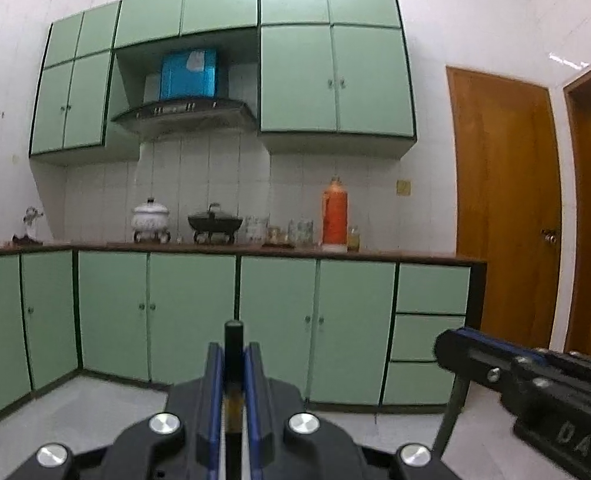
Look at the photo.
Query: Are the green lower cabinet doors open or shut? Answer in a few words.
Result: They are shut.
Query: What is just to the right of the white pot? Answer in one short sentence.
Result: A black pan with a lid is just to the right of the white pot.
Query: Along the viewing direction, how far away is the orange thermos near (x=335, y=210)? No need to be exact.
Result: 1.7 m
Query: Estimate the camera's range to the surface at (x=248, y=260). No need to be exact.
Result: 1.7 m
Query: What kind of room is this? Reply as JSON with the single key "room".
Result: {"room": "kitchen"}
